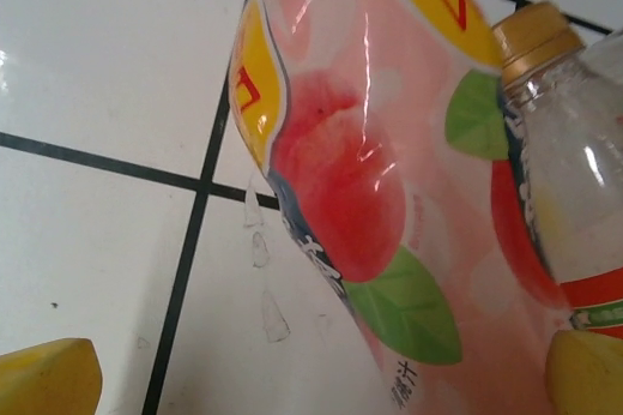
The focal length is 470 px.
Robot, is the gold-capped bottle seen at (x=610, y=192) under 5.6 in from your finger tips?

yes

